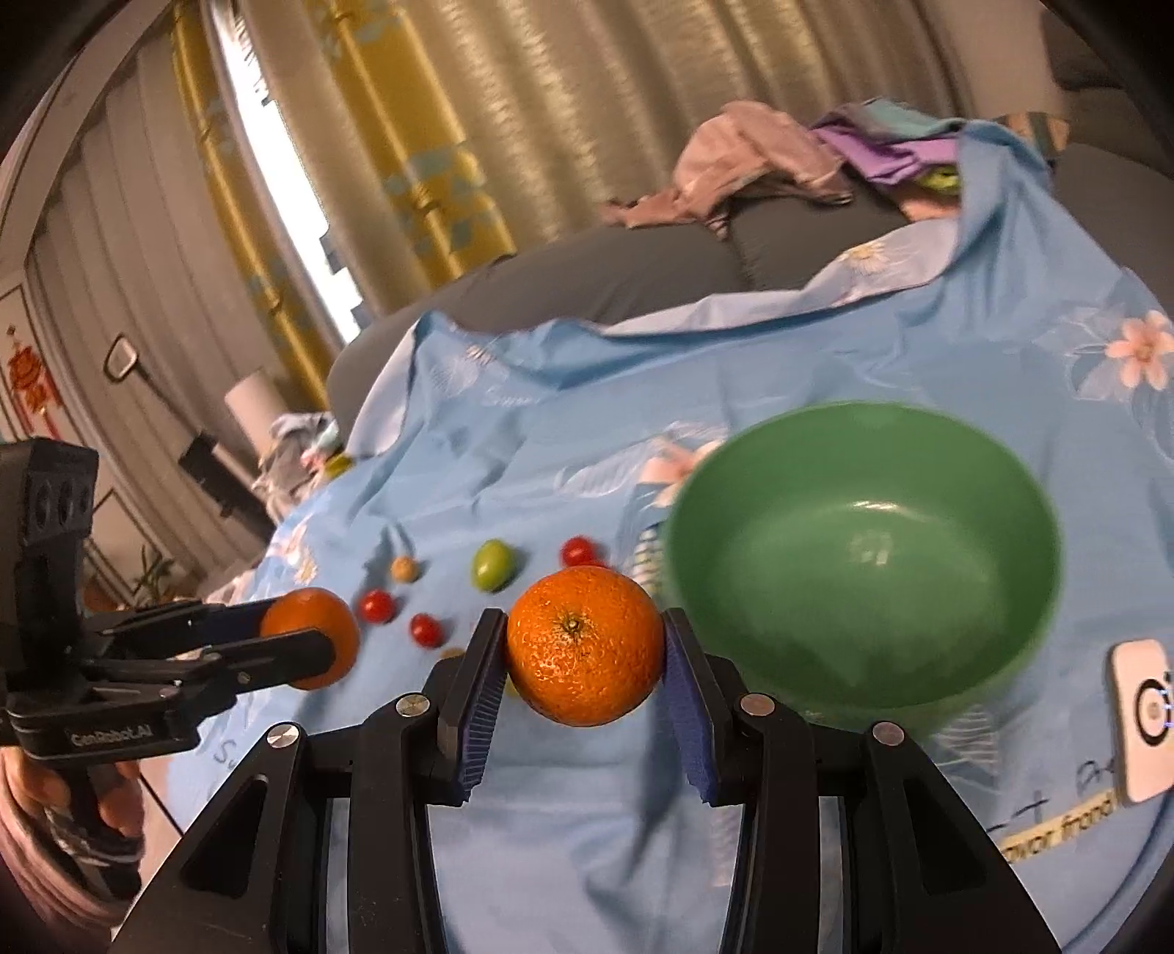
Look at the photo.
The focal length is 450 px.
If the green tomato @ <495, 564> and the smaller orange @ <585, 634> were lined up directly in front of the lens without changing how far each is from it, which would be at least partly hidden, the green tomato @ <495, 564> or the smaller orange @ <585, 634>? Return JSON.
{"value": "the green tomato"}

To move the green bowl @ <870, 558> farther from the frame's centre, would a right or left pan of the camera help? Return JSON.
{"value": "left"}

